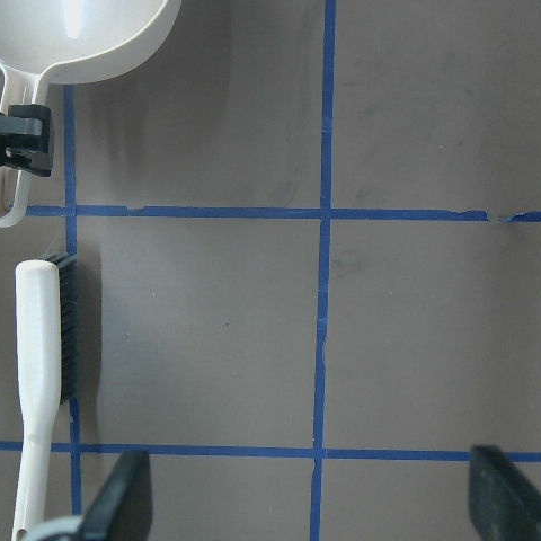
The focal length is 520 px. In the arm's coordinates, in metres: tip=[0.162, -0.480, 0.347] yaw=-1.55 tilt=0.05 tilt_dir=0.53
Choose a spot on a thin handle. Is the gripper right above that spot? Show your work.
Thin handle: pixel (21, 87)
Where the gripper would land: (291, 313)
Offset right in the image ≈ -0.203 m
Offset up in the image ≈ 0.190 m
Image right, in the arm's axes = (cos(yaw), sin(yaw)) = (cos(-1.55), sin(-1.55)) = (0.021, -1.000)
Image up, in the arm's axes = (-sin(yaw), cos(yaw)) = (1.000, 0.021)
Move = offset right × image right + offset up × image up = -0.203 × (0.021, -1.000) + 0.190 × (1.000, 0.021) = (0.186, 0.207) m
Target = tip + move = (0.162, -0.480) + (0.186, 0.207) = (0.348, -0.273) m
Length of the move = √(0.186² + 0.207²) = 0.278 m
Lined up (within 0.02 m)? 0.278 ≥ 0.02, so no
